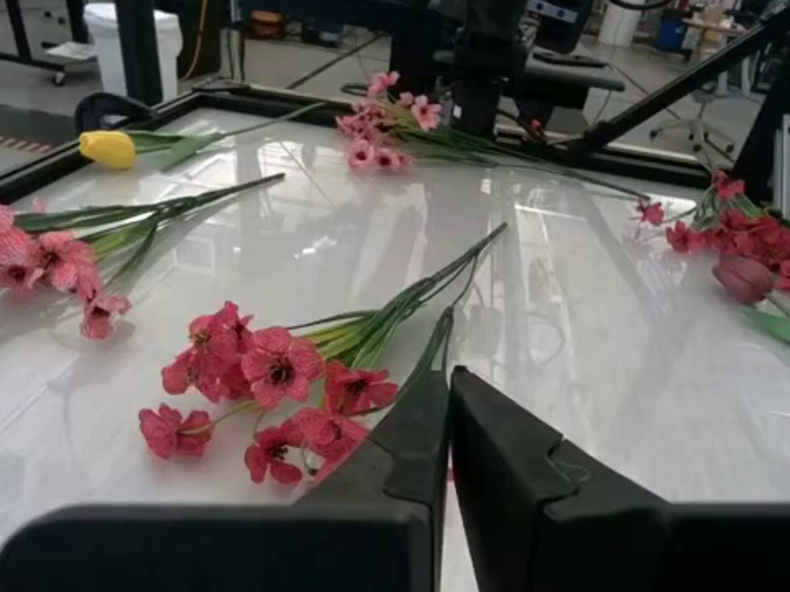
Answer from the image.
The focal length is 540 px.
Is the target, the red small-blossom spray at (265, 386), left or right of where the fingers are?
Left.

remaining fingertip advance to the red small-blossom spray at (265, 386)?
12 cm.

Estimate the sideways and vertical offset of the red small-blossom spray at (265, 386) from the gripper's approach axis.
Left by 7 cm and down by 7 cm.

